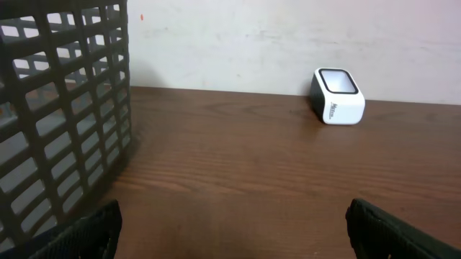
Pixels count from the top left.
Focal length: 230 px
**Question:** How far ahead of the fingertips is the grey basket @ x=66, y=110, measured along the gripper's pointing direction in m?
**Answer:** 0.113m

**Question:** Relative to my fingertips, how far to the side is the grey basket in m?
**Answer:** Left: 0.140m

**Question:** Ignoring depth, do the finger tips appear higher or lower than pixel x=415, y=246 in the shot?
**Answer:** Higher

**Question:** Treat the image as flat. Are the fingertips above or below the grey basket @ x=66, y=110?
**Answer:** Below

